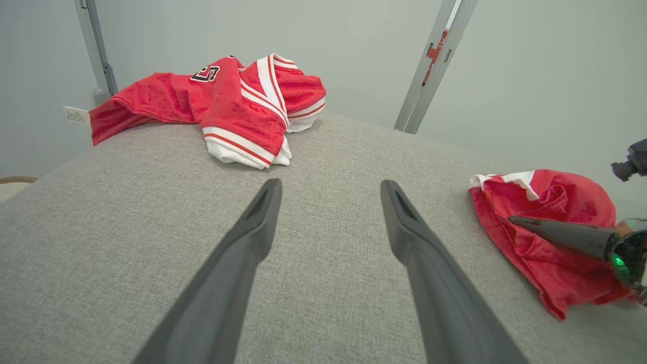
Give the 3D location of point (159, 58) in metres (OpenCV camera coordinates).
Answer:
(-0.531, -0.375, 0.787)

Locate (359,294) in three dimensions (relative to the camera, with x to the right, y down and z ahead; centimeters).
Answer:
(2.9, 9.6, 19.3)

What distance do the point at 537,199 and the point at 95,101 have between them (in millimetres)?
935

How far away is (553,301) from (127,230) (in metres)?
0.367

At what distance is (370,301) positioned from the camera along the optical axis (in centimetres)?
19.1

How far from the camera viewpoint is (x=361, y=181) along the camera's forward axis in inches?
11.78

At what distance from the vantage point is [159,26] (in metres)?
0.731

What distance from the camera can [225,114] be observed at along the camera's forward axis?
27.3cm

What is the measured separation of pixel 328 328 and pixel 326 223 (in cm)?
9.1

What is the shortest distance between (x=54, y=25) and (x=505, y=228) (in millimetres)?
878

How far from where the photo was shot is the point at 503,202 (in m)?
0.268

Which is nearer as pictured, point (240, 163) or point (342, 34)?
point (240, 163)

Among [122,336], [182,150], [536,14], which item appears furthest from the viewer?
[536,14]

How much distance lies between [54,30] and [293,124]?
0.592m

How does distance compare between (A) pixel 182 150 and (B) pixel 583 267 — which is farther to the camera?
(A) pixel 182 150

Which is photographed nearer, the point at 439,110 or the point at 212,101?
the point at 212,101

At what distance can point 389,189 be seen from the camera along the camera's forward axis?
0.100 meters

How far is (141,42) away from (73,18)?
26.2 cm

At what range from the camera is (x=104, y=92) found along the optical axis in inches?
24.82

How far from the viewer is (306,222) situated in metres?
0.237

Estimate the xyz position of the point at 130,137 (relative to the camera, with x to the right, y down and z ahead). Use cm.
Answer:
(-24.9, -4.7, 31.2)

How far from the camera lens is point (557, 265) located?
8.75 inches

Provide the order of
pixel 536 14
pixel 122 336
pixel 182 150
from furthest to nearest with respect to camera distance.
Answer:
pixel 536 14 > pixel 182 150 > pixel 122 336
